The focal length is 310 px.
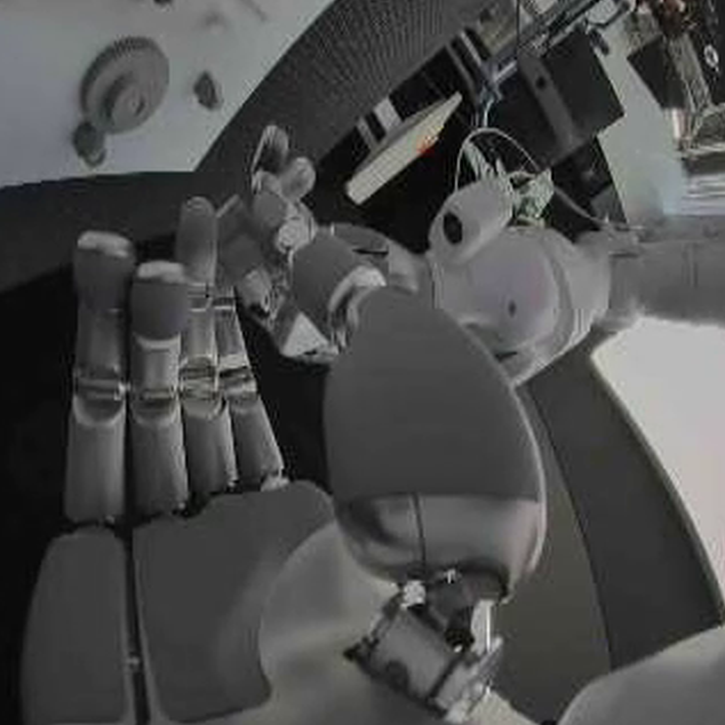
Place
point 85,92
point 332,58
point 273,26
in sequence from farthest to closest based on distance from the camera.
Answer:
point 332,58, point 273,26, point 85,92

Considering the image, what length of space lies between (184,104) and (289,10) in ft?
0.352

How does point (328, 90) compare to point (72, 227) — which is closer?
point (72, 227)

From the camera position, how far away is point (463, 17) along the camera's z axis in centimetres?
40.0

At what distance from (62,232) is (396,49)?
1.596 feet

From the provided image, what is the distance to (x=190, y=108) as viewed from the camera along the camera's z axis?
0.190 m

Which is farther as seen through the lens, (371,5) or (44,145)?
(371,5)

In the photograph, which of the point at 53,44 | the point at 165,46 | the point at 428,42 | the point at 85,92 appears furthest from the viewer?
the point at 428,42

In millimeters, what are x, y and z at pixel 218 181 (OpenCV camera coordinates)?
(-195, -202, 362)

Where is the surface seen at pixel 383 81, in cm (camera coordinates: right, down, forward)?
(5.7, -39.3, 45.7)

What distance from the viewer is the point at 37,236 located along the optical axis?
148mm

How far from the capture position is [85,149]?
0.387 ft

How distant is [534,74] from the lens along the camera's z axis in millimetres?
867

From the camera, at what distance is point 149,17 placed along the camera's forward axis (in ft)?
0.309

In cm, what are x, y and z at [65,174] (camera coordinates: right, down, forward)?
(-20.6, -10.3, 12.9)

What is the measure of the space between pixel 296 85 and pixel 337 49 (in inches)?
2.37

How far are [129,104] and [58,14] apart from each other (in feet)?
0.214

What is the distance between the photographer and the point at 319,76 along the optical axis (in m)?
0.307

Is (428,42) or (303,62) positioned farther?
(428,42)

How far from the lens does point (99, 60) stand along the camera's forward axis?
0.293ft

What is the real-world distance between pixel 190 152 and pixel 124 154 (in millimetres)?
86

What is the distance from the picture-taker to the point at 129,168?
187mm

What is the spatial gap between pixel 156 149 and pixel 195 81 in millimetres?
68
